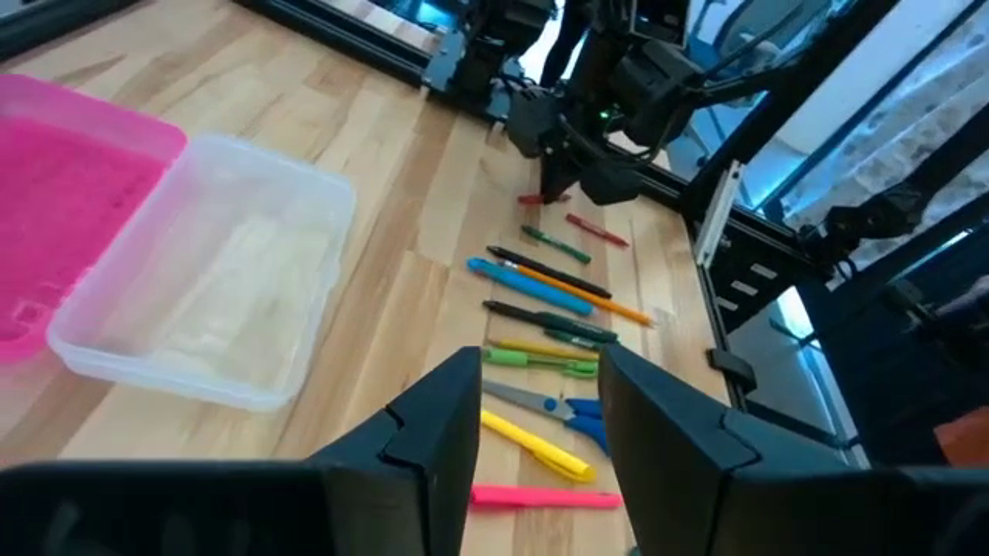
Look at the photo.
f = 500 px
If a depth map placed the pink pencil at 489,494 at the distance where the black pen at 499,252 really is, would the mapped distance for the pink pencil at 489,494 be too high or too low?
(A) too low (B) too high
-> (B) too high
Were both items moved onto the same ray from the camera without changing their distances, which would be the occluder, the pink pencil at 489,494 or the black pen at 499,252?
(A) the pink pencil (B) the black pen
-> (A) the pink pencil
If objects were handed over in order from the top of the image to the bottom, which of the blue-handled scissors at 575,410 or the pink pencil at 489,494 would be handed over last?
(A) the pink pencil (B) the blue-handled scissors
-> (A) the pink pencil
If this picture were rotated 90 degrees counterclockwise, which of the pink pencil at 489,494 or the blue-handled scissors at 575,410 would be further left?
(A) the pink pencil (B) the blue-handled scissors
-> (B) the blue-handled scissors
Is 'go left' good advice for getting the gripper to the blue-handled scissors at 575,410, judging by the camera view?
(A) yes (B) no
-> (B) no
